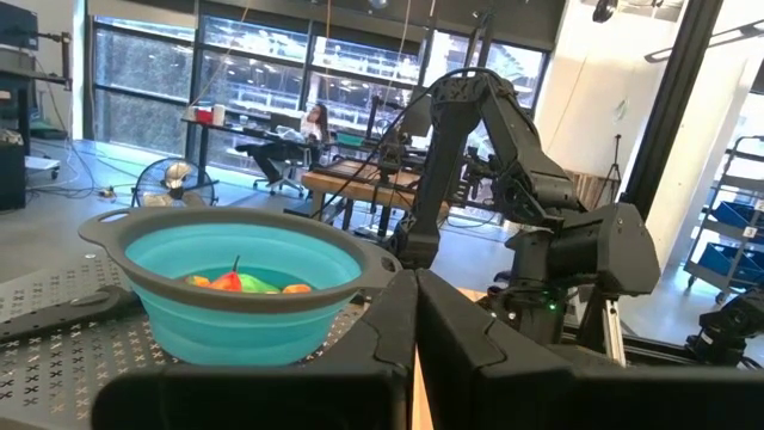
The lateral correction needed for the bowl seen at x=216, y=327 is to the left.
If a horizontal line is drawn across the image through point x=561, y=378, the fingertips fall above it.
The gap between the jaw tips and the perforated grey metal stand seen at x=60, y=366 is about 0.280 m.
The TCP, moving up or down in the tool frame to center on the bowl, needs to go 0.095 m down.
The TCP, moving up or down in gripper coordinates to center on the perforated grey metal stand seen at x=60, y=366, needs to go 0.124 m down.
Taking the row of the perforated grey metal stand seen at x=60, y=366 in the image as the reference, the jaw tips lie above it.
